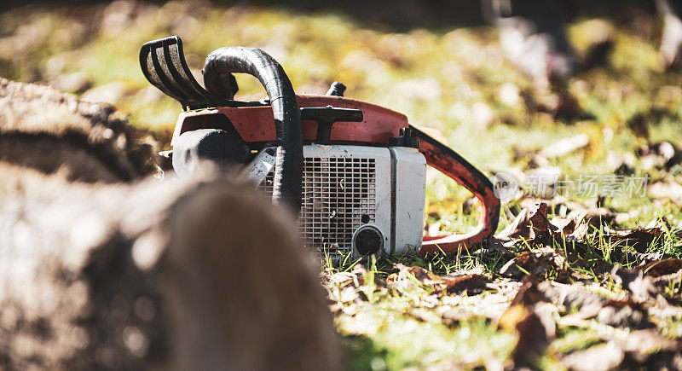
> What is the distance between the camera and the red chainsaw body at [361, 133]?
866 mm
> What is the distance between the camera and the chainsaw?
833 mm
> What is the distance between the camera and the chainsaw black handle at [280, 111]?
768 mm
